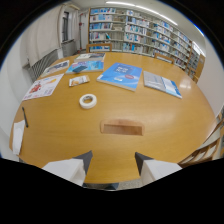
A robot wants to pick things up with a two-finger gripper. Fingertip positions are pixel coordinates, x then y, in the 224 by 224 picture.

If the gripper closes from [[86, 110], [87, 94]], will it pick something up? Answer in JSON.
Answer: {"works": true}

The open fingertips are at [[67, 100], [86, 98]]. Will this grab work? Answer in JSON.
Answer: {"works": false, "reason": "finger_hits_object"}

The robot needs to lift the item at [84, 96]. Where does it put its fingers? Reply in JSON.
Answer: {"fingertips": [[77, 104], [98, 99]]}

